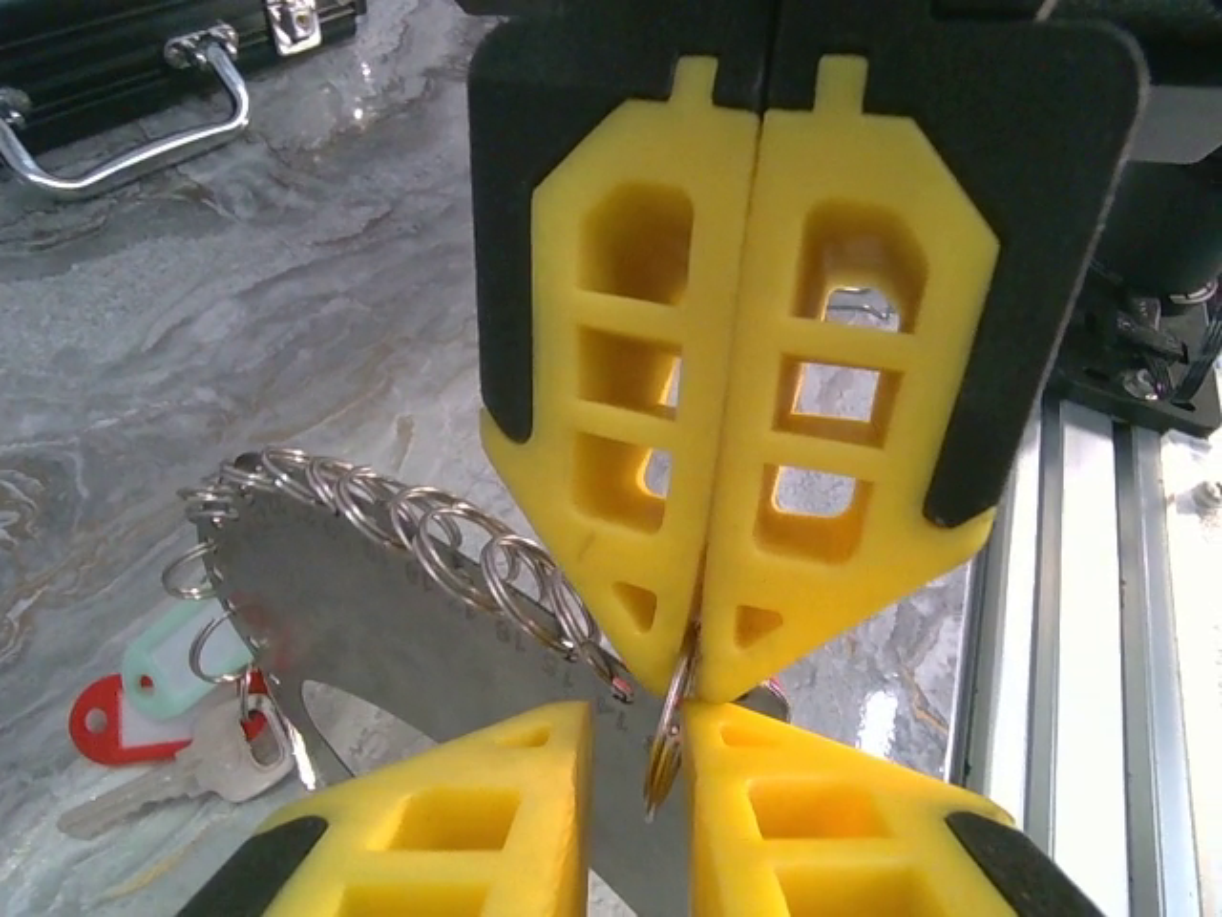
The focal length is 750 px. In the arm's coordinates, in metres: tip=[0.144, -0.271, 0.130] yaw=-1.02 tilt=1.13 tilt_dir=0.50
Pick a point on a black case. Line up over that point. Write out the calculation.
Black case: pixel (90, 67)
Spot straight below the gripper: (623, 762)
Offset right in the picture ≈ -0.224 m
Offset up in the picture ≈ 0.294 m
Picture right, in the arm's axes = (cos(yaw), sin(yaw)) = (cos(-1.02), sin(-1.02)) = (0.523, -0.852)
Picture up, in the arm's axes = (-sin(yaw), cos(yaw)) = (0.852, 0.523)
Move = offset right * picture right + offset up * picture up = -0.224 * (0.523, -0.852) + 0.294 * (0.852, 0.523) = (0.133, 0.345) m
Goal = tip + move = (0.144, -0.271) + (0.133, 0.345) = (0.277, 0.074) m
Distance to move = sqrt(0.133^2 + 0.345^2) = 0.370 m
Lined up before the move (within 0.02 m)? 0.370 >= 0.02, so no
